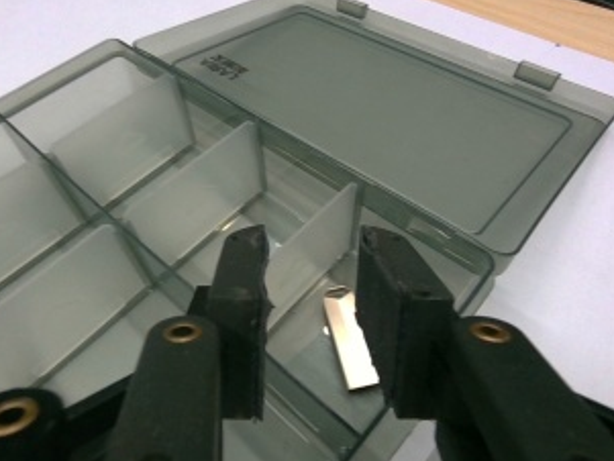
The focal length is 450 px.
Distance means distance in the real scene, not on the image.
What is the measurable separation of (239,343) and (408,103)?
0.626 feet

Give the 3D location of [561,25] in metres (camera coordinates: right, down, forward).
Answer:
(0.167, -0.135, 0.304)

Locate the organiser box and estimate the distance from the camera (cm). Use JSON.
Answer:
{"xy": [149, 176], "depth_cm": 20.5}

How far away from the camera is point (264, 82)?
0.24 m

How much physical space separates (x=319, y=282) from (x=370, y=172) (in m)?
0.06

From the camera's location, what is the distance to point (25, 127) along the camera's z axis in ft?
0.59

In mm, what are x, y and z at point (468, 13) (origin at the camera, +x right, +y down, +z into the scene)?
(101, -137, 288)

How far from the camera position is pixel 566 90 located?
22.5cm

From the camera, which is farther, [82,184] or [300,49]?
[300,49]

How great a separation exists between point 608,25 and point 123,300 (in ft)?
1.12

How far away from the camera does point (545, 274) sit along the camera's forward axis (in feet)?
0.57

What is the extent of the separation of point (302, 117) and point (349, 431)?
160mm

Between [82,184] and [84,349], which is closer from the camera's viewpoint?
[84,349]

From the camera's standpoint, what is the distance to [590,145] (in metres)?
0.21

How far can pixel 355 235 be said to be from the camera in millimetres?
171

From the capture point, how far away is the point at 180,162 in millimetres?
212

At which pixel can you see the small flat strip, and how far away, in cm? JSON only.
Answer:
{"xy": [347, 345], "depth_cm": 15.3}

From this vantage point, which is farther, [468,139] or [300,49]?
[300,49]

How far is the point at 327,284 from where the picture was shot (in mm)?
170
